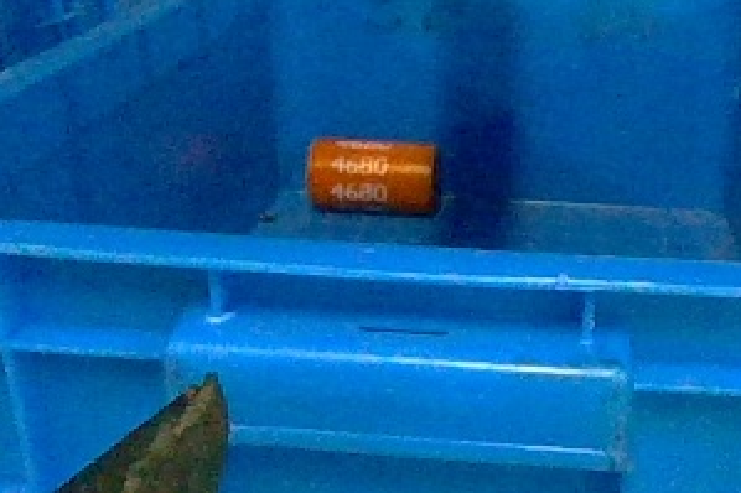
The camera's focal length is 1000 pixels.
Estimate the orange cap at (355, 174)'s real width, not how big it looks in the image.
1.7 inches
Looking at this picture, how long is the orange cap at (355, 174)?
3.1 inches
How far is the blue moulded plastic tray at (640, 432) from me, looking through this camera?
9.1 inches
Please give distance of the blue moulded plastic tray at (640, 432) from the orange cap at (355, 174).
15.5 inches
How far into the scene is the orange cap at (355, 174), counting from the camera?
23.6 inches
